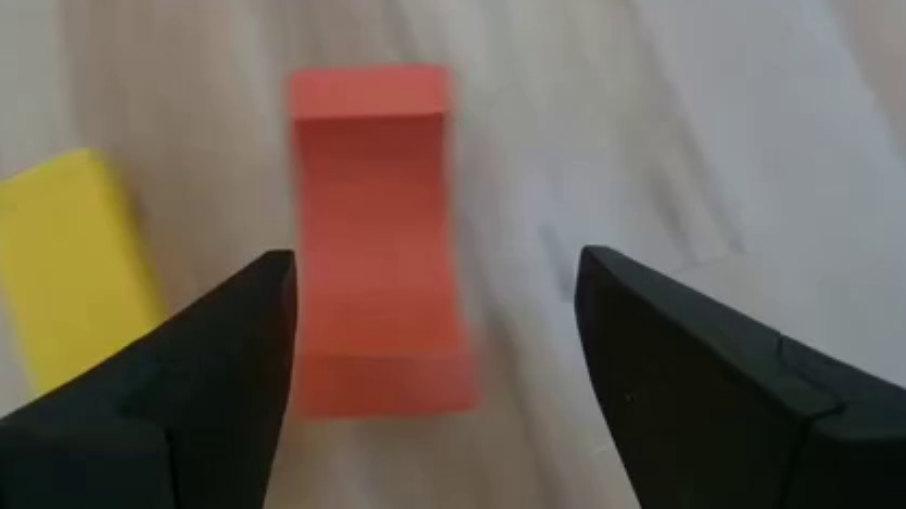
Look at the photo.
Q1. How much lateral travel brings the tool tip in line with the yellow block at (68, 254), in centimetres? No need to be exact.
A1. 7 centimetres to the left, roughly.

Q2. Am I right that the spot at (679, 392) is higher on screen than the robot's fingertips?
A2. No.

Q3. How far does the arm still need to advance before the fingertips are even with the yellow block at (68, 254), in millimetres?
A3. The yellow block at (68, 254): 21 millimetres.

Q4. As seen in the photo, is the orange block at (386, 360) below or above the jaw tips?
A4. The orange block at (386, 360) appears below the jaw tips in the photo.

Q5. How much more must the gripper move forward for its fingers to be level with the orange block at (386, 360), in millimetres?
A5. Around 11 millimetres forward.

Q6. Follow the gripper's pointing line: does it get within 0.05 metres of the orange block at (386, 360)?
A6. yes

